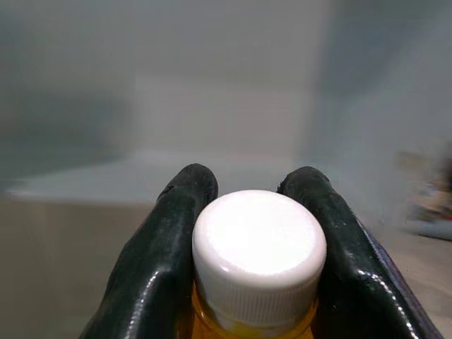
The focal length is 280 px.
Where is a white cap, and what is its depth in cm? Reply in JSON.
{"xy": [259, 244], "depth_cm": 5.8}
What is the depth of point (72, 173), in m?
0.236
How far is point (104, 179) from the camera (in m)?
0.235
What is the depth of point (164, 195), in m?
0.074
